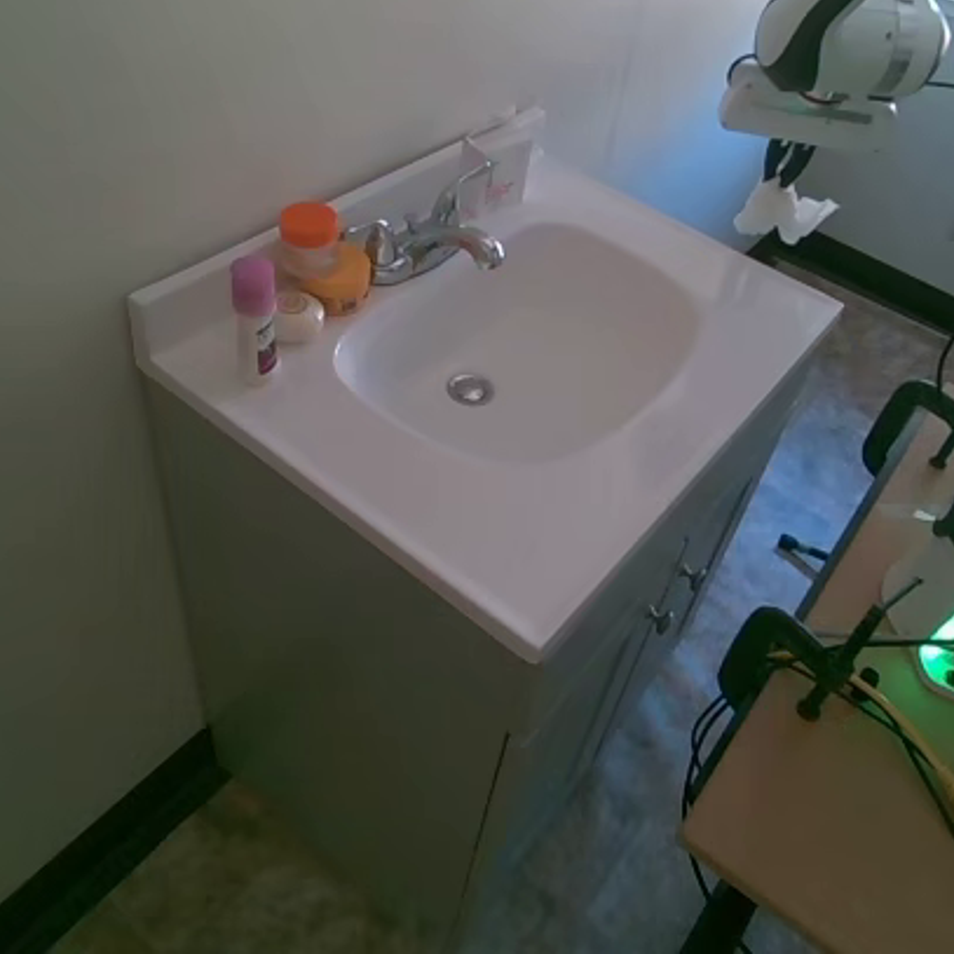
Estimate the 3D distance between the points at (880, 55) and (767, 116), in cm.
20.3
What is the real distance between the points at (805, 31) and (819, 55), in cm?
3.0
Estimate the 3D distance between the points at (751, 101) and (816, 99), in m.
0.071
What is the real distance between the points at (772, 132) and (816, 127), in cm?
5.0
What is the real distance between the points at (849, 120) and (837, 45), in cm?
22.2
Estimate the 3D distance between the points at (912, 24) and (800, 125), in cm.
21.3
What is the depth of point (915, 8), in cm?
86.9
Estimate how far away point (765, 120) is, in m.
1.070
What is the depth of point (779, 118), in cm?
106.6
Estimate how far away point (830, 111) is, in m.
1.056
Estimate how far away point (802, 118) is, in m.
1.064
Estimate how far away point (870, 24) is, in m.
0.860
